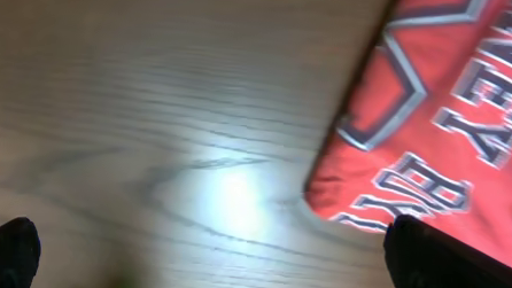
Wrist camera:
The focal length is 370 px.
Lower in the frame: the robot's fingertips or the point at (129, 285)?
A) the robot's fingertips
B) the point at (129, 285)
B

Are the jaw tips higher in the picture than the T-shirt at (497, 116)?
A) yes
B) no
B

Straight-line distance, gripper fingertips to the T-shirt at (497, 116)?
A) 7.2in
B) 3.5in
A

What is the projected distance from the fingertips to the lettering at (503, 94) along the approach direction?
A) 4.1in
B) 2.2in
A

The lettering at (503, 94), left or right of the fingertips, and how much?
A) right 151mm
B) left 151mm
A

